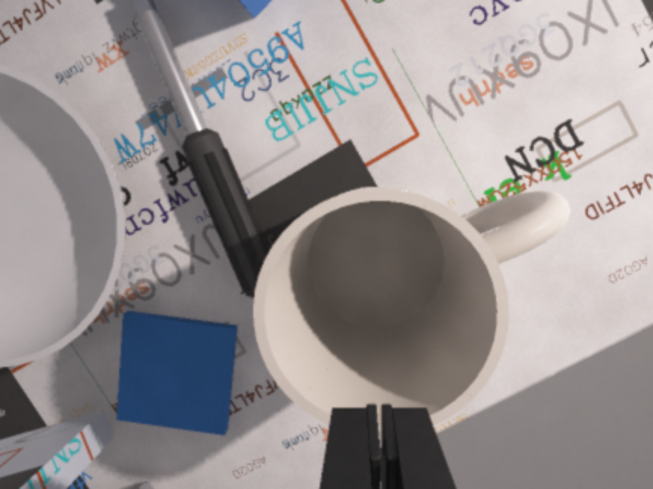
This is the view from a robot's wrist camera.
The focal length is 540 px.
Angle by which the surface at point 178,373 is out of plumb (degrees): 90 deg
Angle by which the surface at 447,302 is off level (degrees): 88 deg
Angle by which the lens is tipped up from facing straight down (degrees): 10 deg
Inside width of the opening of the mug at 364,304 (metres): 0.06 metres
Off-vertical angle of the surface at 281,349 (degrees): 2 deg
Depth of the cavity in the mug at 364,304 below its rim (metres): 0.08 metres
